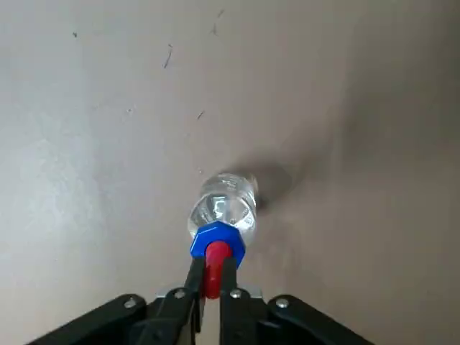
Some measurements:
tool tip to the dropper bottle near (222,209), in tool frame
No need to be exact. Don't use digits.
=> Right: zero inches / up: one inch / forward: two inches.
